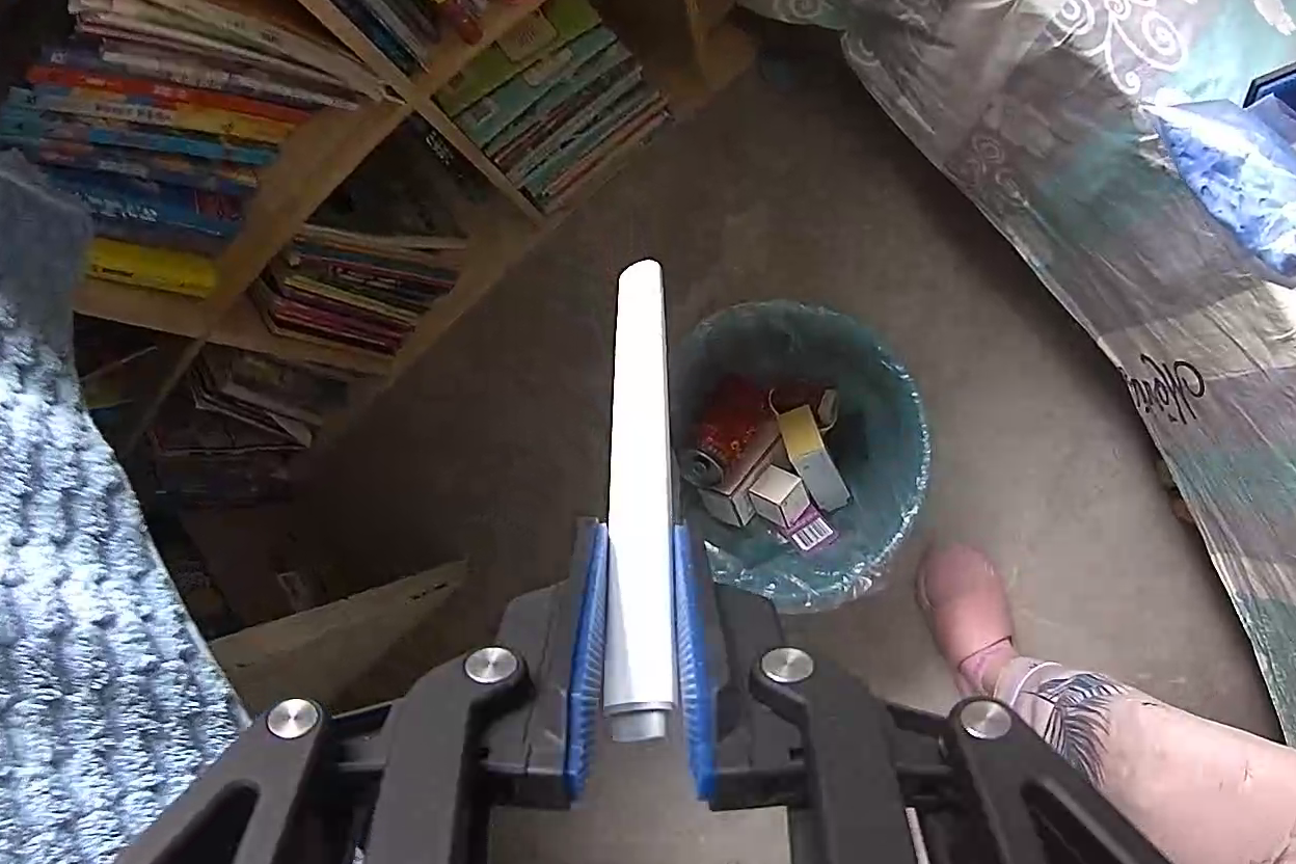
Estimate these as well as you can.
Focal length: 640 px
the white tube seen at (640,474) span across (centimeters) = 1.2
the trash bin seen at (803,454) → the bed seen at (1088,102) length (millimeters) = 415
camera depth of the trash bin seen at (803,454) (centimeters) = 60.2
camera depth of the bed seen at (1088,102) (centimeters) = 36.2
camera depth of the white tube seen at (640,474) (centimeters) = 12.9
